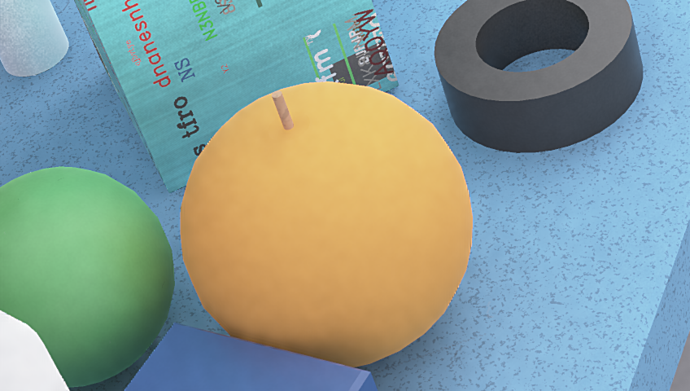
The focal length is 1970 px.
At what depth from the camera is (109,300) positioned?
1.587ft

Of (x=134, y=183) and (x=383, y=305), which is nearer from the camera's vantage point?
(x=383, y=305)

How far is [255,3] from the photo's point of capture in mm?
539

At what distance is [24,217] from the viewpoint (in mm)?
485

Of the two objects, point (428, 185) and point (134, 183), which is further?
point (134, 183)

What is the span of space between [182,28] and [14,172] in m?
0.089

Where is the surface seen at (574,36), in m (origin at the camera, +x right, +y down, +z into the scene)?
(0.065, -0.045, 0.560)

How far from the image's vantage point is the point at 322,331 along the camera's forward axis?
46.1 centimetres

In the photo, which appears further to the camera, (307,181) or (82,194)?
(82,194)

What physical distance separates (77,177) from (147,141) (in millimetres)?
59

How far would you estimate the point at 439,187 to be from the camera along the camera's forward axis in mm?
466

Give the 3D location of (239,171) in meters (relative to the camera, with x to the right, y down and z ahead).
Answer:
(-0.025, -0.006, 0.463)

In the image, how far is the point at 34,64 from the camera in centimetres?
62.4

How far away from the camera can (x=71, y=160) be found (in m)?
0.590

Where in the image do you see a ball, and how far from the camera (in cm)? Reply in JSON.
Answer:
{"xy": [84, 270], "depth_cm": 48.1}

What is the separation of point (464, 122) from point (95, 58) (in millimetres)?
140

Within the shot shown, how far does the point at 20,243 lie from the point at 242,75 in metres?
0.097

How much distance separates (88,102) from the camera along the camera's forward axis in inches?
24.00
